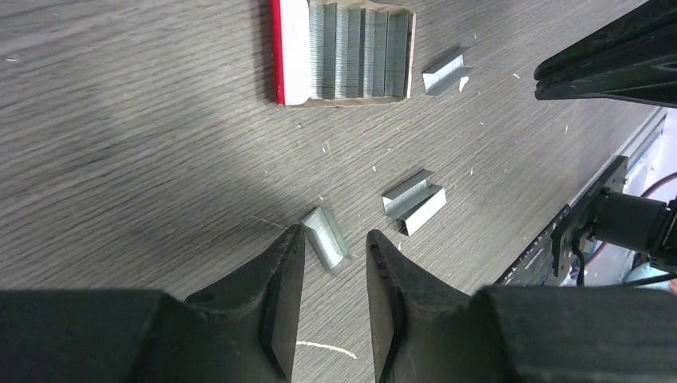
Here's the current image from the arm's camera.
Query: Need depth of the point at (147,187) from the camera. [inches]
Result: about 4.5 inches
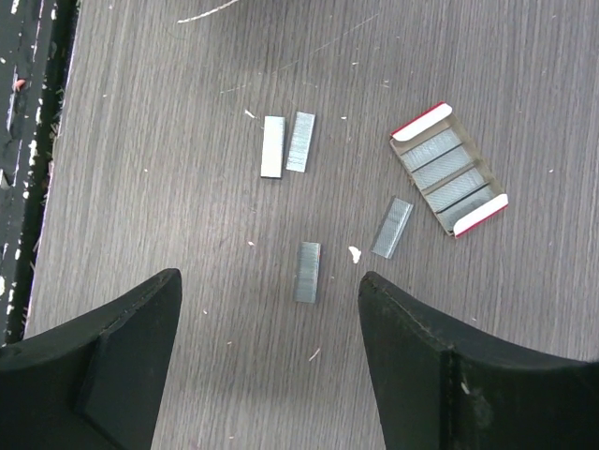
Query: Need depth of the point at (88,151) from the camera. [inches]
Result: about 9.5 inches
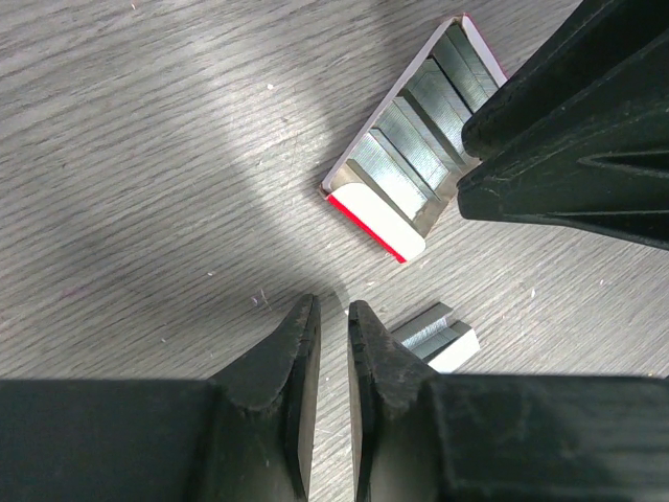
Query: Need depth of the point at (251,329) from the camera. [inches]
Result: about 5.7 inches
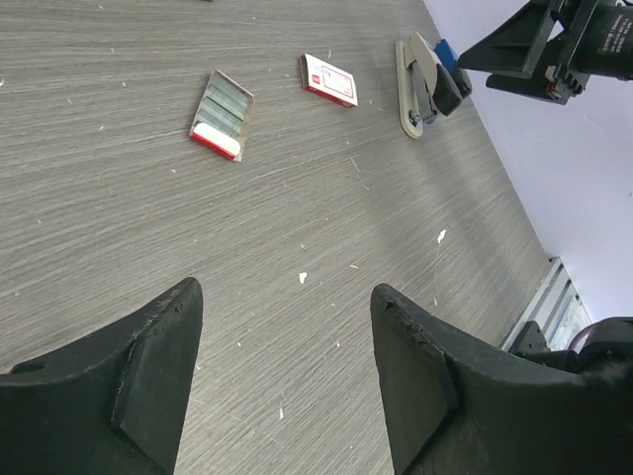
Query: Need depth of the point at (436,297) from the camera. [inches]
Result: about 18.6 inches
